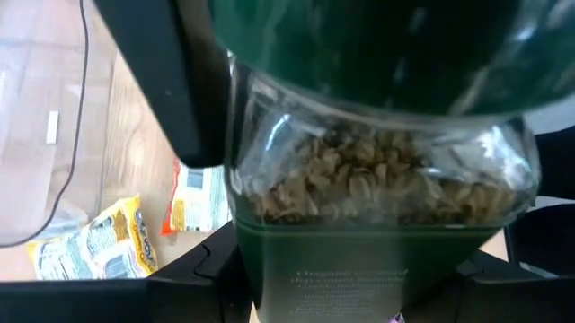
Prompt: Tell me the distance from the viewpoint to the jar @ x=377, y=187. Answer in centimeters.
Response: 5.0 cm, roughly.

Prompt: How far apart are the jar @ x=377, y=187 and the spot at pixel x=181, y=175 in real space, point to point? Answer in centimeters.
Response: It's about 30.8 cm.

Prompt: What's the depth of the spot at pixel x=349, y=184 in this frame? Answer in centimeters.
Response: It's about 5.0 cm away.

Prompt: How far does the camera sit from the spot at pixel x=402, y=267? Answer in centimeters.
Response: Somewhere near 6.1 cm.

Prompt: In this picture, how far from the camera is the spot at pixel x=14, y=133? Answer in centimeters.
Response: 33.0 cm from the camera.

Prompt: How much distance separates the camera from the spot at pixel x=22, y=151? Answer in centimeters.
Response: The depth is 32.7 cm.

